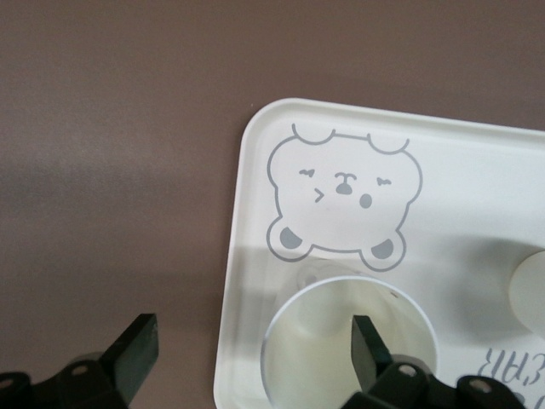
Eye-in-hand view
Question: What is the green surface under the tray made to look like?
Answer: The surface under the tray is brown, not green.

Question: Could you figure out which of the spot at 277,394 and the small cream-white handleless cup near 306,342 is farther away?
Answer: the small cream-white handleless cup near 306,342

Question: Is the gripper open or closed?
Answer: It is open.

Question: What distance separates the spot at 31,89 from the camera?
Answer: 21.4 cm

Question: How far is the spot at 283,68 from where the picture was taken?
Answer: 21.7 cm

Question: how far is it the small cream-white handleless cup near 306,342 to the spot at 449,170
Answer: 14.7 cm

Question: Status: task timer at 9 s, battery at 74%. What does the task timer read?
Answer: The task timer reads 9 s.

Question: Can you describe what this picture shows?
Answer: A black gripper reaches over a white tray with a grey cartoon bear face on it, with one jaw inside a white cup and part of another white round object at the right edge, all on a brown surface.

